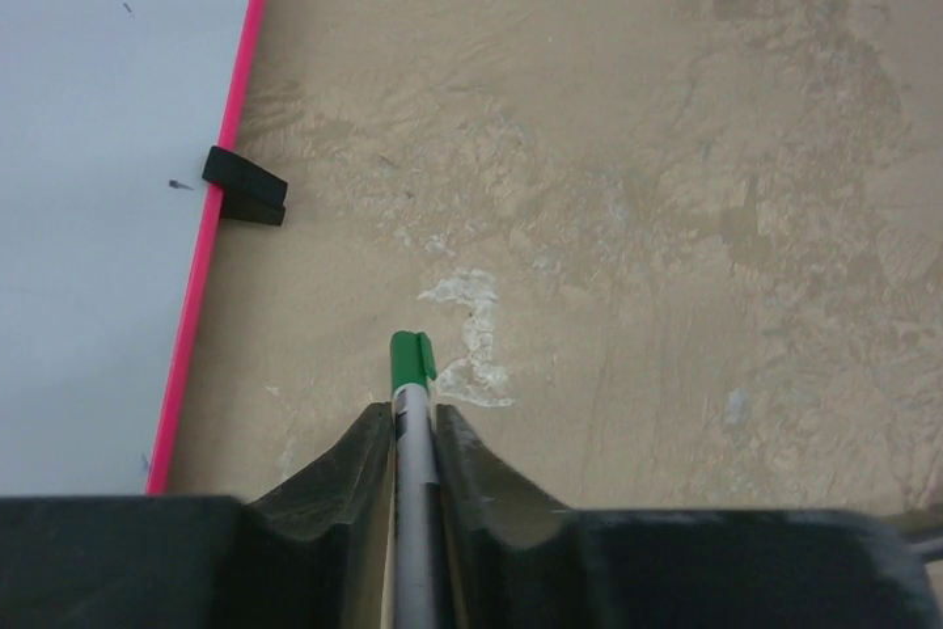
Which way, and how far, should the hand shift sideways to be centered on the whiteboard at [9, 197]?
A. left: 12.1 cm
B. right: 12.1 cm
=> A
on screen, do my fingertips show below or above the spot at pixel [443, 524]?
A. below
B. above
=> B
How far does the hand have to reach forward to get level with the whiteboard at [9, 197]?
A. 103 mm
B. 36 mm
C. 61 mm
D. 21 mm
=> C
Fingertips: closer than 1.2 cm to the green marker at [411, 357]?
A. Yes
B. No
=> B
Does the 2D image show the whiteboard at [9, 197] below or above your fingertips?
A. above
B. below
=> A
